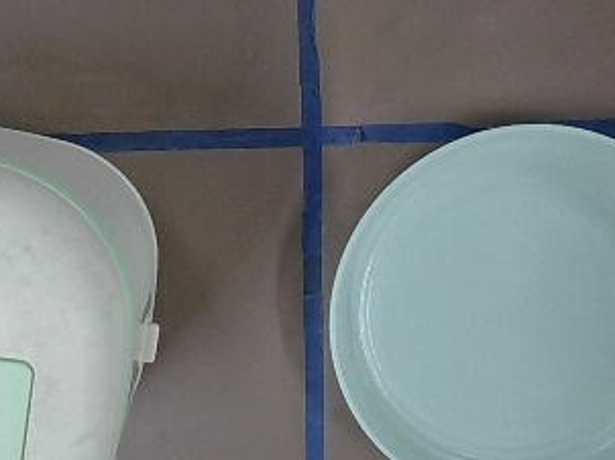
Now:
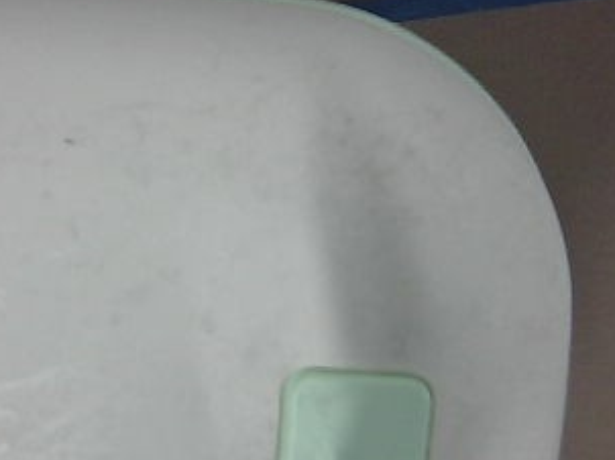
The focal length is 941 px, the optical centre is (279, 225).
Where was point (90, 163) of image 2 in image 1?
out of view
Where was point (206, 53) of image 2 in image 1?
out of view
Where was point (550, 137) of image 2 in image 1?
[217, 236]
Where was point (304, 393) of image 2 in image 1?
out of view
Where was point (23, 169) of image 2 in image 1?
out of view
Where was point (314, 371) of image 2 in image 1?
out of view
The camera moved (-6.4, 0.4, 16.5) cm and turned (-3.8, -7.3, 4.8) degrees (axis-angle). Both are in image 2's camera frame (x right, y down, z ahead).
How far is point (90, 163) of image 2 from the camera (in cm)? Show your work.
Match in image 1: out of view, so can't triangulate
Depth ≈ 15.6 cm
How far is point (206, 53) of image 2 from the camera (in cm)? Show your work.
Match in image 1: out of view, so can't triangulate
Depth ≈ 15.6 cm
